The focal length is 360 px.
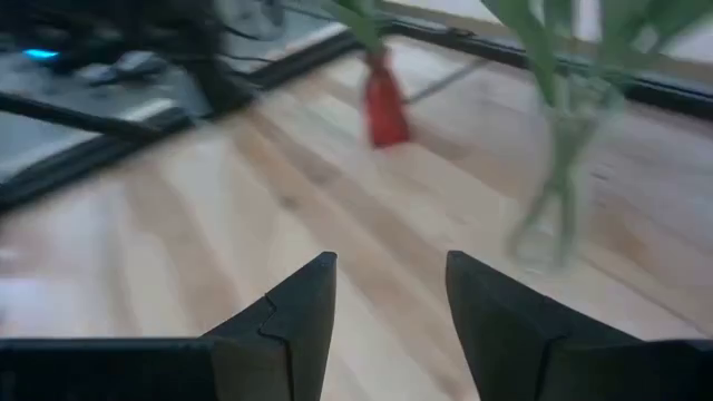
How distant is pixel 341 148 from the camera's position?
46.9 centimetres

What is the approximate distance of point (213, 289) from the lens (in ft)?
1.120

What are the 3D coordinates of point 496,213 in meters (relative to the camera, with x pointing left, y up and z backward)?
(-0.133, -0.011, -0.344)

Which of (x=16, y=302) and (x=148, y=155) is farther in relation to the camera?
(x=148, y=155)

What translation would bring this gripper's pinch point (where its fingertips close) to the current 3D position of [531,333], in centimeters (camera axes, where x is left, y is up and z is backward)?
(-2.0, -0.5, 4.6)

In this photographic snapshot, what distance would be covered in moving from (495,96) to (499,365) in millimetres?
479

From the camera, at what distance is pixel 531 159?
1.269ft

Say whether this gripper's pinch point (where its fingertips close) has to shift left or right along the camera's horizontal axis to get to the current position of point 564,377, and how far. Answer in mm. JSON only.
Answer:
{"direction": "right", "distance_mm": 21}

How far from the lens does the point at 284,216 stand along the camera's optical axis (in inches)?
15.60

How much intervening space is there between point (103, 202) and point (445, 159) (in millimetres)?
454

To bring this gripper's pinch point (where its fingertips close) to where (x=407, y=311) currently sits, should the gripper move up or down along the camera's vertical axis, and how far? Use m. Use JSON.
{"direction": "down", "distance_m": 0.069}

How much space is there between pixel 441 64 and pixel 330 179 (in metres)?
0.307

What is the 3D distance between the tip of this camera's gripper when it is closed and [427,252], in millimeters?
225

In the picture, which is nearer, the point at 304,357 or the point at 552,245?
the point at 304,357

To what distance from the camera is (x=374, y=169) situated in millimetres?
424

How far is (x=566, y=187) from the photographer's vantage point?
261 millimetres

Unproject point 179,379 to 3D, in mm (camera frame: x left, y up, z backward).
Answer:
(18, -18, -36)

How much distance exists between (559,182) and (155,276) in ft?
1.249

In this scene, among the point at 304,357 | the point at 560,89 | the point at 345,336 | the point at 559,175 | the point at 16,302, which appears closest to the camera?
the point at 304,357

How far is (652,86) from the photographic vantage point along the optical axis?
41.5 centimetres

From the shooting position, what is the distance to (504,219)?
33.6cm

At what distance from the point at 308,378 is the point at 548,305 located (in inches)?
1.96

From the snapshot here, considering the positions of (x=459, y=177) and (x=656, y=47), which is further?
(x=459, y=177)

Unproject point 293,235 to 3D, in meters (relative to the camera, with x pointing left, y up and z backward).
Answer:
(0.066, -0.035, -0.373)

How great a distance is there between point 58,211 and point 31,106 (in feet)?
0.458

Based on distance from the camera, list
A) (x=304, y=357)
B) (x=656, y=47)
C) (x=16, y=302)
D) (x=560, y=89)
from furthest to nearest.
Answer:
(x=16, y=302) → (x=560, y=89) → (x=656, y=47) → (x=304, y=357)

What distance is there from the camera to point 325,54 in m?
0.676
